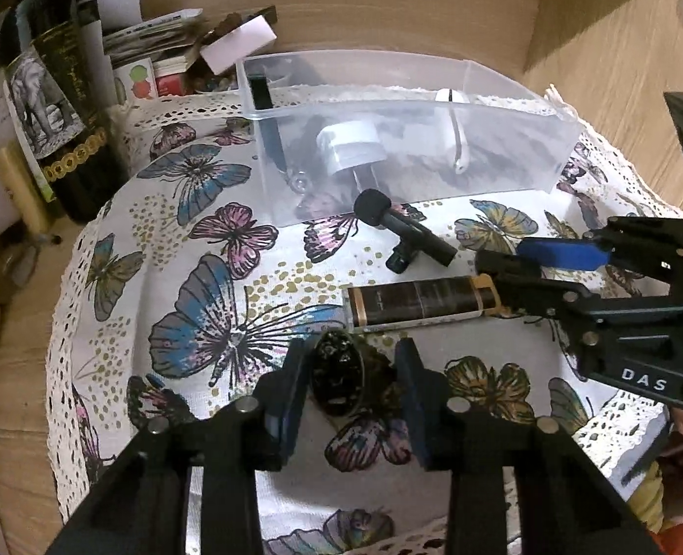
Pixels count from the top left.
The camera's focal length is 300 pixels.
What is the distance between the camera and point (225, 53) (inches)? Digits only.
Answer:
8.4
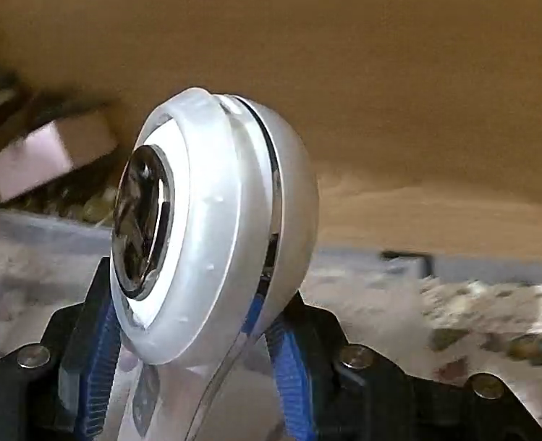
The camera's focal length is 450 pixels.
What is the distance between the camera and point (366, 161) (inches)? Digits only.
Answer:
12.5
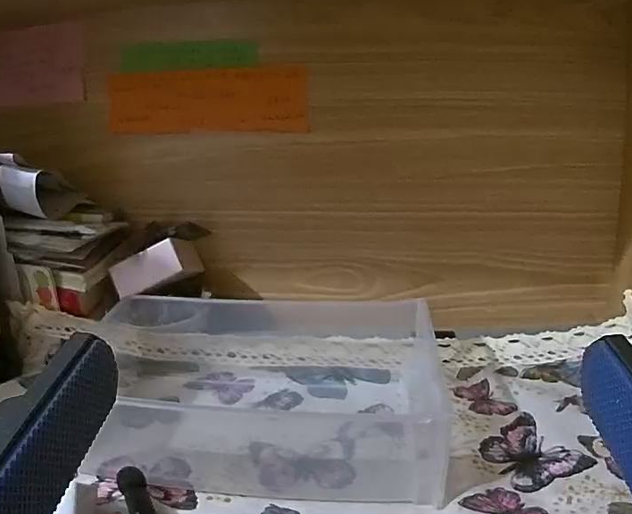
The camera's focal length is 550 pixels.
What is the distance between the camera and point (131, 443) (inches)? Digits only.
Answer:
12.7
